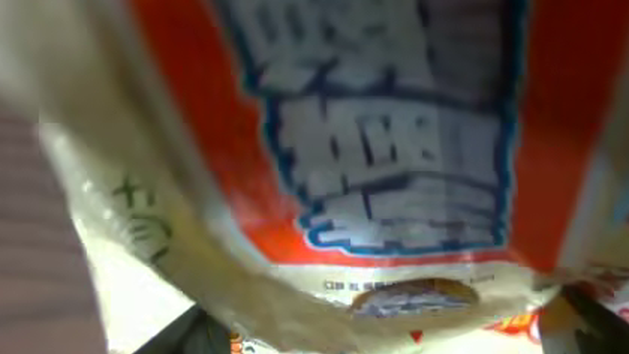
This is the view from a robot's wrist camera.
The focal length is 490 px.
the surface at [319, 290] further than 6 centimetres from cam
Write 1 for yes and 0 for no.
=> 1
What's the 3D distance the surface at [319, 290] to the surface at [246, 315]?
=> 1.8 centimetres
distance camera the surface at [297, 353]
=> 11.1 centimetres
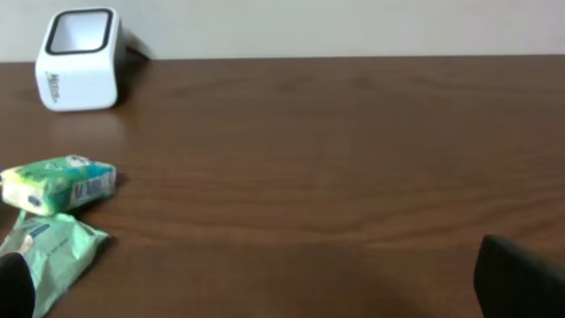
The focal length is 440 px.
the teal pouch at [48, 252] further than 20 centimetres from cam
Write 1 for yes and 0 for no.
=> 1
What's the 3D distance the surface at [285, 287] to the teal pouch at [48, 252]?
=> 15.6 centimetres
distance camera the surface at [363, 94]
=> 51.0 centimetres
